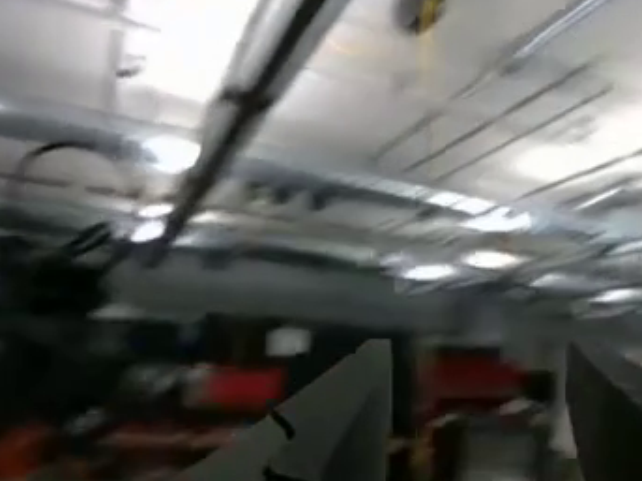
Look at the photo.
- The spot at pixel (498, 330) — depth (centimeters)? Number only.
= 542
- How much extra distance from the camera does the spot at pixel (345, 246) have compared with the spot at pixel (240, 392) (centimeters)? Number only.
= 312
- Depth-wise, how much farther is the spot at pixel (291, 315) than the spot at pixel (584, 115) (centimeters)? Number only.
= 162
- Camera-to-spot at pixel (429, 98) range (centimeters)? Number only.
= 363
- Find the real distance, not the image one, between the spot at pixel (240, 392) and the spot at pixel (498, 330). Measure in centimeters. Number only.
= 358
